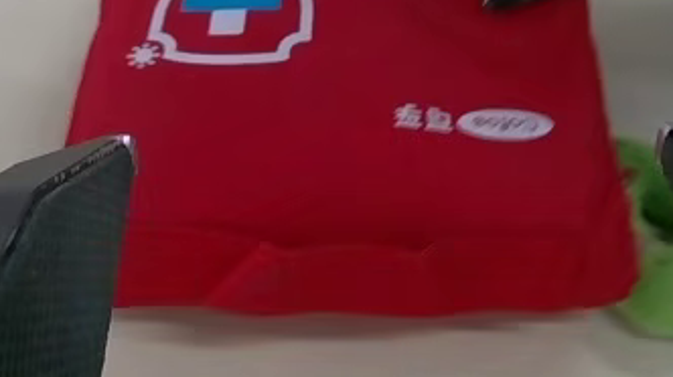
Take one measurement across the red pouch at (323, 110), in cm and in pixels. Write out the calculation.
True size ≈ 16.4 cm
Edges: (76, 107), (605, 114)
Size in the image = √((605 - 76)² + (114 - 107)²) = 529 px
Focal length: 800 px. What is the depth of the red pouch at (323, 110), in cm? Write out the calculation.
Depth = focal length × true size / size in the image = 800 × 16.4 / 529 = 24.8 cm
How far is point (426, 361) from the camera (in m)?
0.239
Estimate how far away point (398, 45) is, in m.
0.261
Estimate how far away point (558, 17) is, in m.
0.267
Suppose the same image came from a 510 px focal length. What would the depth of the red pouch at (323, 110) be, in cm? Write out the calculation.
Depth = focal length × true size / size in the image = 510 × 16.4 / 529 = 15.8 cm
